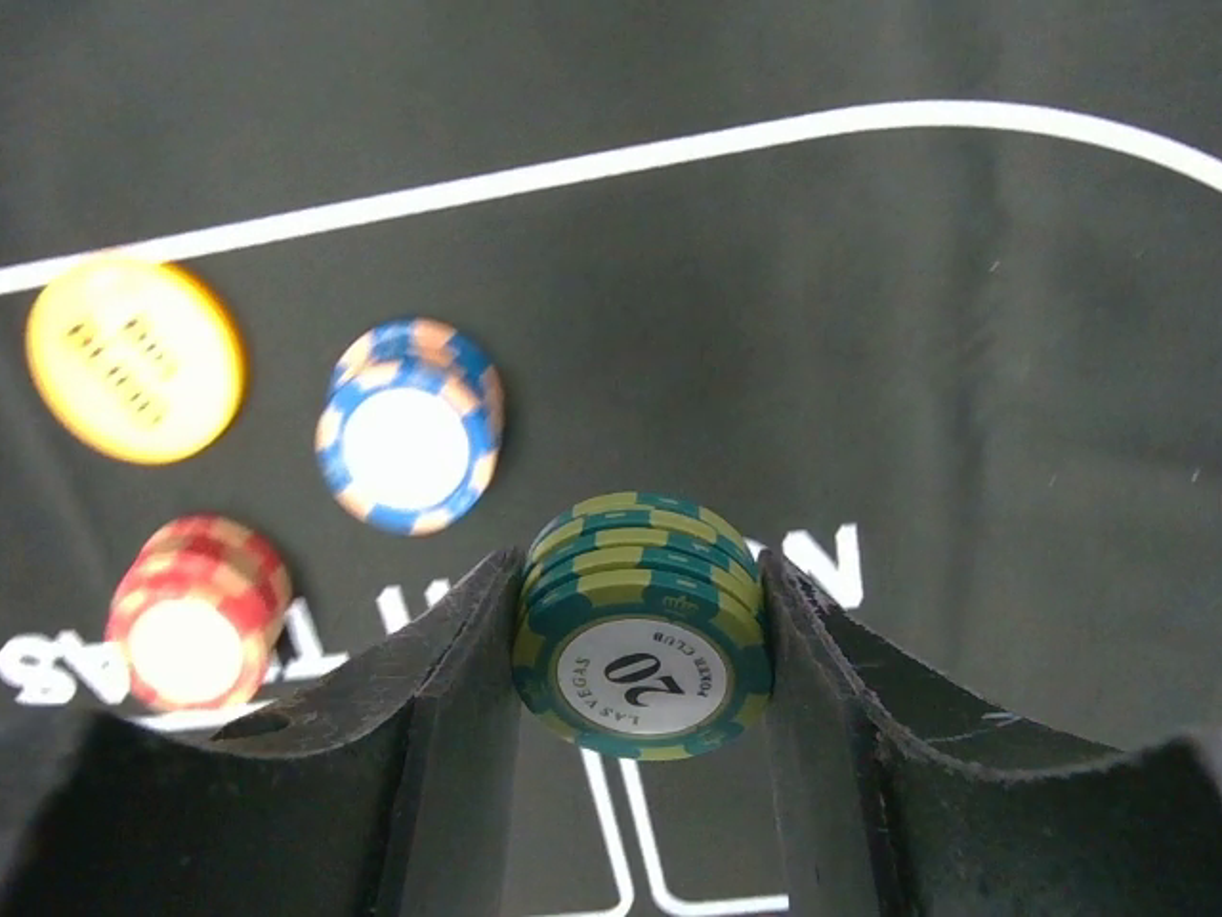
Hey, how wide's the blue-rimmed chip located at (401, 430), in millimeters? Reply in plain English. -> The width of the blue-rimmed chip located at (401, 430) is 40 mm.
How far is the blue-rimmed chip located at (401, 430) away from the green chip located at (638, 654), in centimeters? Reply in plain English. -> The actual distance between the blue-rimmed chip located at (401, 430) and the green chip located at (638, 654) is close to 9.1 cm.
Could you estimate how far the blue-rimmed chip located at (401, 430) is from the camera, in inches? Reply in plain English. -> Along the camera's viewing axis, the blue-rimmed chip located at (401, 430) is 7.4 in out.
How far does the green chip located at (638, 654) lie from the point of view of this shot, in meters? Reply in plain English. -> The distance between the lens and the green chip located at (638, 654) is 0.123 m.
